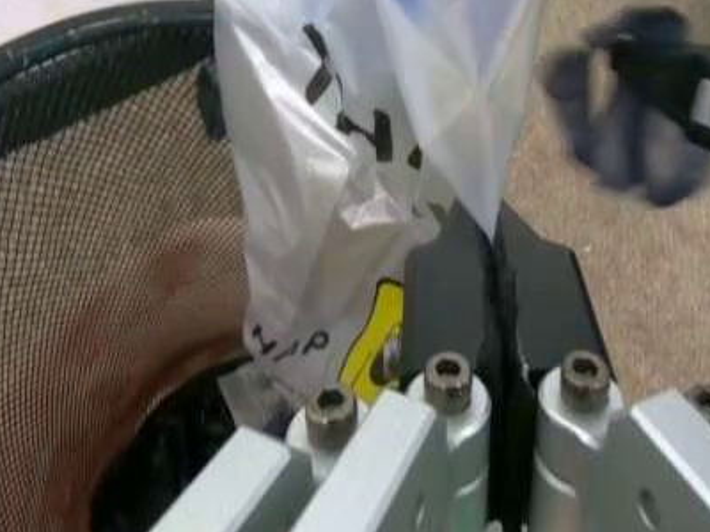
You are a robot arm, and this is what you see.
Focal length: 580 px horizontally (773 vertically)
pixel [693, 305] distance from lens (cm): 50
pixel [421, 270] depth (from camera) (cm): 11
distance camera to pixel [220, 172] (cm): 50
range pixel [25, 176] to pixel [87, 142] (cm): 5
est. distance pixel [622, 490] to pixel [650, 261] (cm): 51
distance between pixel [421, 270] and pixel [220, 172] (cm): 41
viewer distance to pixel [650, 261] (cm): 52
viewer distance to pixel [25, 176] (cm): 48
